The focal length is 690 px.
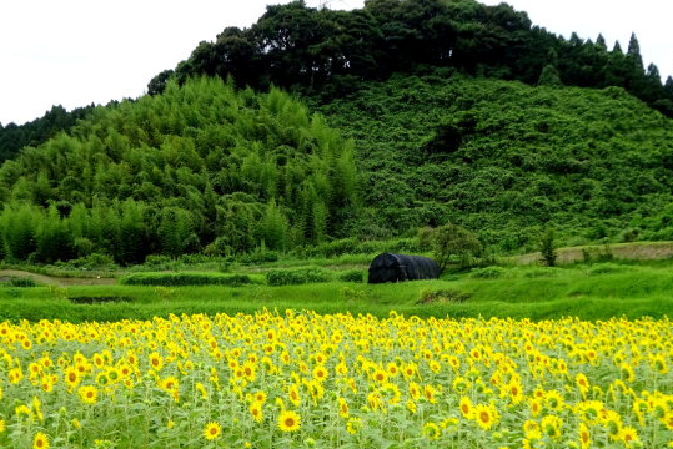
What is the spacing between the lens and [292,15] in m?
54.2

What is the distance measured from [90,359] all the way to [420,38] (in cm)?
5379

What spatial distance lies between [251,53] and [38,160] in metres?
18.3

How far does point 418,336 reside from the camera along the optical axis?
8419mm

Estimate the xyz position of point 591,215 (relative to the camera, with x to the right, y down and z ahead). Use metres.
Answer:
(12.82, -0.47, 34.74)

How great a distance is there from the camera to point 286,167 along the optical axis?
3864cm

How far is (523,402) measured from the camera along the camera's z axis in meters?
5.46

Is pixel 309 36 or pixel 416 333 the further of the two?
pixel 309 36

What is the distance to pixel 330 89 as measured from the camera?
54.8 metres

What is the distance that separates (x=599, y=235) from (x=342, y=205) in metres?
14.6

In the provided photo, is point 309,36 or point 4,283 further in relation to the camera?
point 309,36

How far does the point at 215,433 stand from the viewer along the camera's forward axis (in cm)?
415

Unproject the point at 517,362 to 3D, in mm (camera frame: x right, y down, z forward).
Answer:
(1858, 1416, 7077)

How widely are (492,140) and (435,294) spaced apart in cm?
2900

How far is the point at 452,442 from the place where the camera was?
4.30m

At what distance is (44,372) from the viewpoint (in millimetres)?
6400

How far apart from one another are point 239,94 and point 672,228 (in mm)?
32505

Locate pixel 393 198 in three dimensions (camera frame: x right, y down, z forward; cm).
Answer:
(331, -148, 3974)

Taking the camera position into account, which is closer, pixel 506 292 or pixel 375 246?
pixel 506 292

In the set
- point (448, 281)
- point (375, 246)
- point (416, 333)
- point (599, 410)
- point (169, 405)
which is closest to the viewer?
point (599, 410)

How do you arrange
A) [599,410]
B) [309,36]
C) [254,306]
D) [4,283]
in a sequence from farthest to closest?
1. [309,36]
2. [4,283]
3. [254,306]
4. [599,410]

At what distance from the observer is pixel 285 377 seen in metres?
6.01

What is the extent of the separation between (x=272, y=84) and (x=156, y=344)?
44.6 metres
